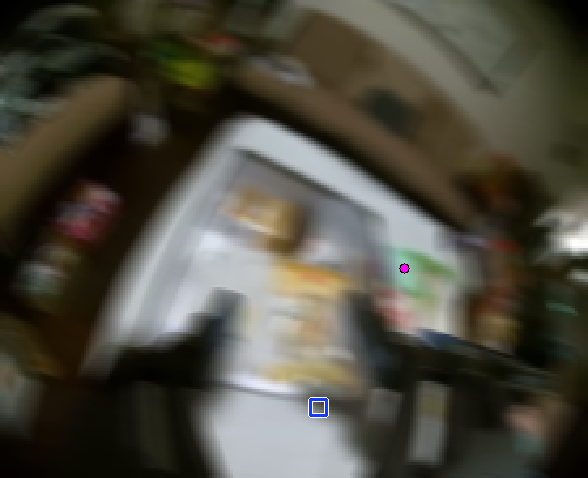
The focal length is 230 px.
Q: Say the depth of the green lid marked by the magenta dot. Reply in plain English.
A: The distance between the lens and the green lid marked by the magenta dot is 55.9 centimeters.
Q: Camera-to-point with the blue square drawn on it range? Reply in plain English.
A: Relative to the camera, the point with the blue square drawn on it sits at a depth of 28.5 centimeters.
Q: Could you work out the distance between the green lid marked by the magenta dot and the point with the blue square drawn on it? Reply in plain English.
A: The 3D distance between the green lid marked by the magenta dot and the point with the blue square drawn on it comes to 42.3 centimeters.
